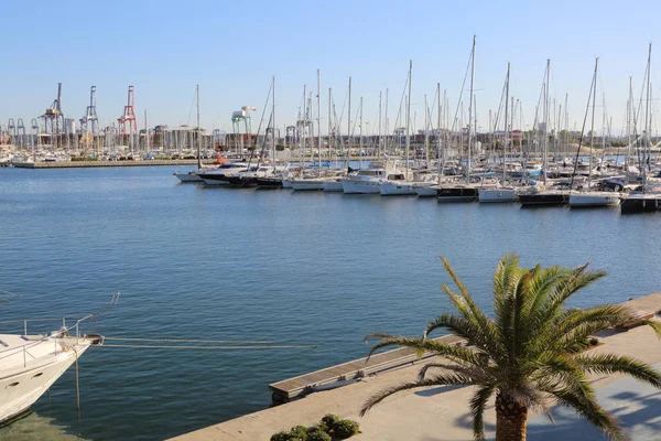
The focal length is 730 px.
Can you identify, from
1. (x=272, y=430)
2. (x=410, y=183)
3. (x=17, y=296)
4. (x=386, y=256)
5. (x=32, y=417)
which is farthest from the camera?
(x=410, y=183)

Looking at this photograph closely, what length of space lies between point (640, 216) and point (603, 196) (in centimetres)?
619

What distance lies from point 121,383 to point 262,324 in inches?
255

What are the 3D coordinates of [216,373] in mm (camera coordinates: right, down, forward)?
(-3139, 4201, 20188)

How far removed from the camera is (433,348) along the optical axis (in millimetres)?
11977

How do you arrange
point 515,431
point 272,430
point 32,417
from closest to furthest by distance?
point 515,431 → point 272,430 → point 32,417

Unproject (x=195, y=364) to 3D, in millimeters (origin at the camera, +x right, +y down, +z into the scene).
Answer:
(-3851, 4102, 20922)

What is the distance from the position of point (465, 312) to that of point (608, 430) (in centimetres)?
297

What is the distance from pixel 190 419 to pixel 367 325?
29.7ft

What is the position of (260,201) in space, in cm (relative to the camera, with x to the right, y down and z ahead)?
(-719, -198, 7538)

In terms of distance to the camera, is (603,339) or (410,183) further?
(410,183)

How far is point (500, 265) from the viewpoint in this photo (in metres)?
12.9

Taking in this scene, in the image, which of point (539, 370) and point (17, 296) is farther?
point (17, 296)

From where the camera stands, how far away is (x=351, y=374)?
696 inches

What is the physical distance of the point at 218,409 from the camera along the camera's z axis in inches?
698

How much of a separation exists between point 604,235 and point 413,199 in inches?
1070

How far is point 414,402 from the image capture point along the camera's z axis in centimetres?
1578

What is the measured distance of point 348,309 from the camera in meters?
27.2

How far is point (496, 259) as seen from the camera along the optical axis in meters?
38.5

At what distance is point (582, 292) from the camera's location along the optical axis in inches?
1193

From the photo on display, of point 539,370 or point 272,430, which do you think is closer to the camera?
point 539,370

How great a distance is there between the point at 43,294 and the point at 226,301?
7714 mm

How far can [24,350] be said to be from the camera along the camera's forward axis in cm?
1633
